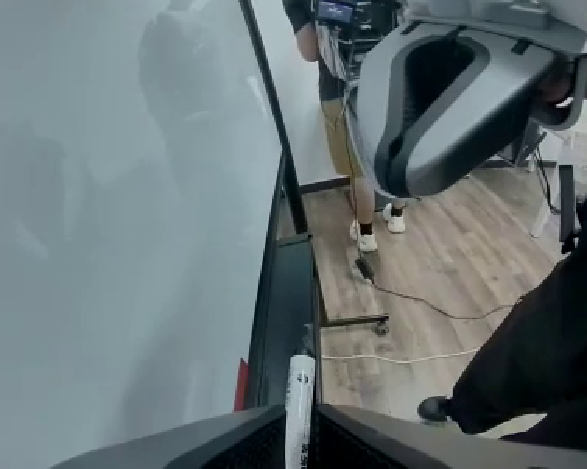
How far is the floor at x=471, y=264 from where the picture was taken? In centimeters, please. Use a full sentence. The estimated depth of the floor at x=471, y=264 from the camera is 110.2 cm.
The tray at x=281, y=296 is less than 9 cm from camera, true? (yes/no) No
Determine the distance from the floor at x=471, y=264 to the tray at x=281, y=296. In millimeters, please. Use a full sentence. The Euclidean distance from the floor at x=471, y=264 to the tray at x=281, y=296 measures 1336 mm.
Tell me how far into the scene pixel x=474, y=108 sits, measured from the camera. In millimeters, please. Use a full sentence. The distance between the lens and pixel x=474, y=108 is 76 mm.
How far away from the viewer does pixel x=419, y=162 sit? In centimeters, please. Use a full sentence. The depth of pixel x=419, y=162 is 8.5 cm.
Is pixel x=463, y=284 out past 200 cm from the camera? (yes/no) No
